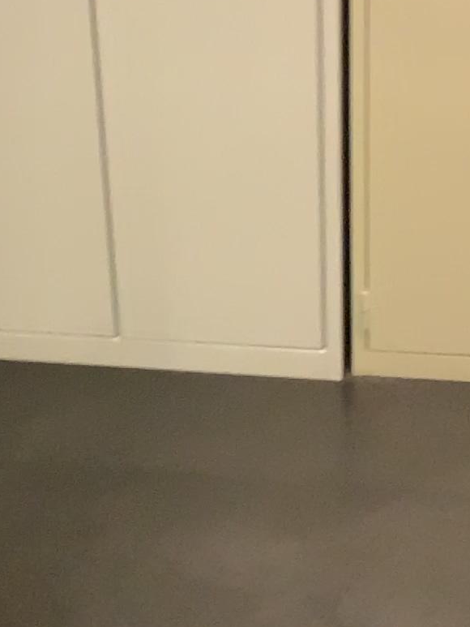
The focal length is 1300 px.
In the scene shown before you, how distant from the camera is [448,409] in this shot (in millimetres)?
2758

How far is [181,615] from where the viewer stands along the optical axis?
2198 millimetres

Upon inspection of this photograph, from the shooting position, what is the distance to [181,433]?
2.71 m

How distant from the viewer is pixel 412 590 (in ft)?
7.36

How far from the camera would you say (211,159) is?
270cm

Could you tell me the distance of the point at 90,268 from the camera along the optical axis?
2.85 metres

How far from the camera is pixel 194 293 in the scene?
284cm

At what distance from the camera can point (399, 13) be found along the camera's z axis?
2.52 meters
